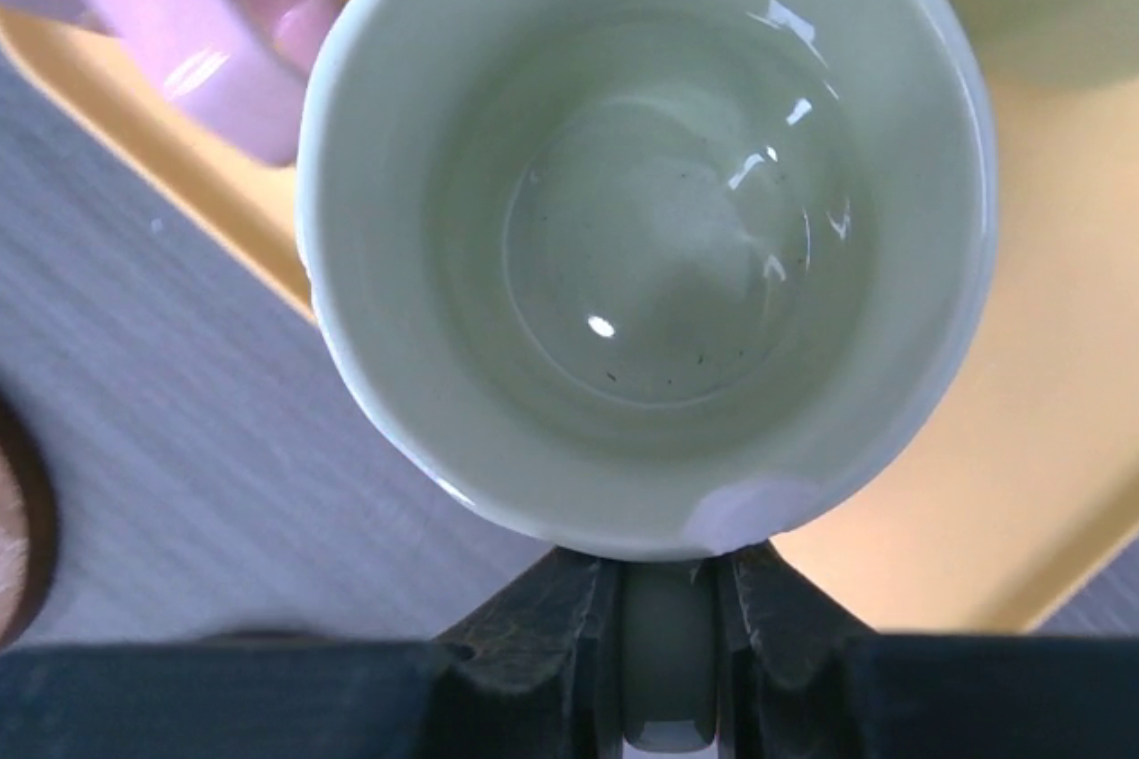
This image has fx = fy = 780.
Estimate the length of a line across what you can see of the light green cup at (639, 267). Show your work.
True span ~ 8.3 cm
Edges: (308, 267), (990, 267)
Apparent span = 990 - 308 = 682 px
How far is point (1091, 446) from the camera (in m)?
0.206
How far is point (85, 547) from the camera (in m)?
0.220
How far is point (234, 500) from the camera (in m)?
0.216
